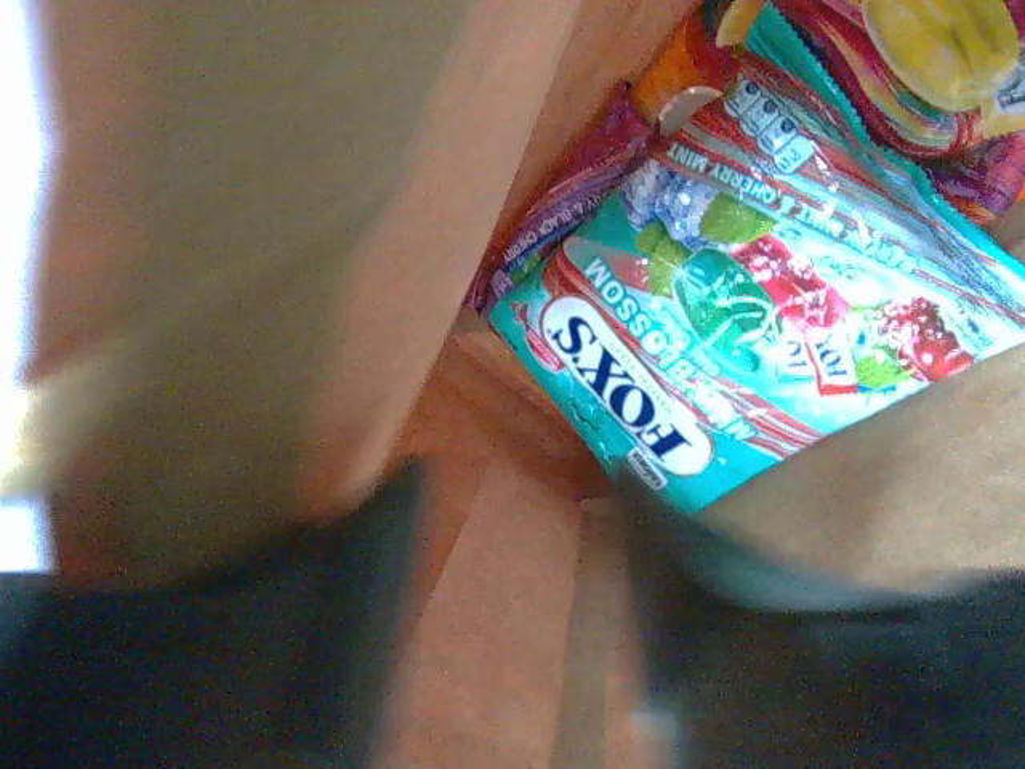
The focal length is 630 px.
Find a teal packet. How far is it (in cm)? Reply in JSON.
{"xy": [774, 284], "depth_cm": 22.2}
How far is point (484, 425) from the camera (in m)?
0.325
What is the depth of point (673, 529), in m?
0.099
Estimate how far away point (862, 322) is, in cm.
21.4
